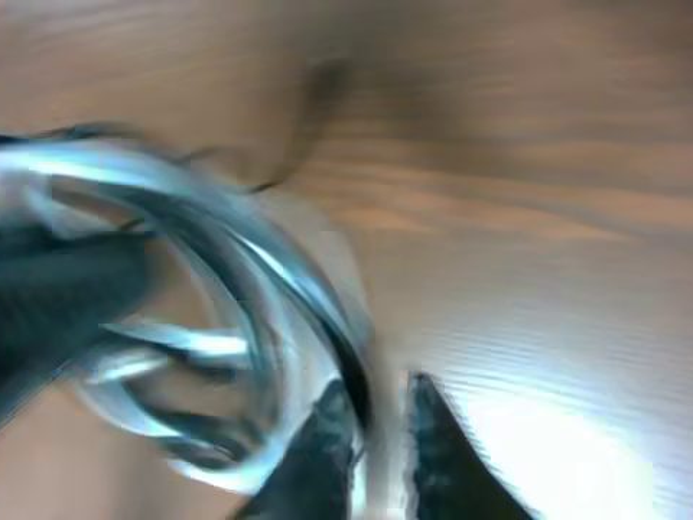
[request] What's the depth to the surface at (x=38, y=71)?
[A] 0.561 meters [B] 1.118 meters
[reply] A
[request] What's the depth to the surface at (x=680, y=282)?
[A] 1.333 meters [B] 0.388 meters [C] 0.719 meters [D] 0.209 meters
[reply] D
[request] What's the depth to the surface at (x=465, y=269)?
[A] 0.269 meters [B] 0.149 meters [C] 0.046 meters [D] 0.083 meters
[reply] A
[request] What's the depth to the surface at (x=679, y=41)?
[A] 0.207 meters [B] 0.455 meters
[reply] A
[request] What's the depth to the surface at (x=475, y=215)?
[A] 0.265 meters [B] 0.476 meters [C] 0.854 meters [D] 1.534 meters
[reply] A
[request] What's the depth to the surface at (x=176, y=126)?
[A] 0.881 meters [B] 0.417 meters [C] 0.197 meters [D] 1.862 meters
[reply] B
